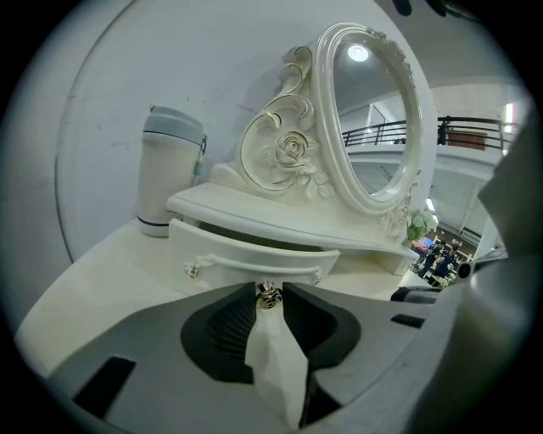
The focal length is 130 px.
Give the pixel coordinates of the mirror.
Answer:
(372, 110)

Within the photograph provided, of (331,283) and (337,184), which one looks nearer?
(331,283)

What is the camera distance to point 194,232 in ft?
0.31

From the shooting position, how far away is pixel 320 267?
0.13 meters

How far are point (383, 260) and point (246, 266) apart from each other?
48.1 centimetres

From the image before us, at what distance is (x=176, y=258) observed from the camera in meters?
0.10

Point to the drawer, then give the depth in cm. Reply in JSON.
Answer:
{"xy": [254, 258], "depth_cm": 10.5}

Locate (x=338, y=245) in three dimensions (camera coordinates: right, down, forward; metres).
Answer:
(0.076, 0.034, 0.137)

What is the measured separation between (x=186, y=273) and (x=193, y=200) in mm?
69

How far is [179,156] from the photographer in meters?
0.14

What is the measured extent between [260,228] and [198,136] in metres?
0.16

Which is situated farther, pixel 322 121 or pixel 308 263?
pixel 322 121

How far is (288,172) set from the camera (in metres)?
0.23

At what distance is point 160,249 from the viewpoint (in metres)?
0.14

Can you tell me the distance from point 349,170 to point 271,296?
0.909ft

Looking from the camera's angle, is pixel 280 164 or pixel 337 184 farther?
pixel 337 184

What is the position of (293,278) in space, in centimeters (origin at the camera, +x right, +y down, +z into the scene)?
(2.1, 6.2, 11.9)

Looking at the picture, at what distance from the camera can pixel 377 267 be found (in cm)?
33.2

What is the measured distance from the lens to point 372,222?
34.6 cm
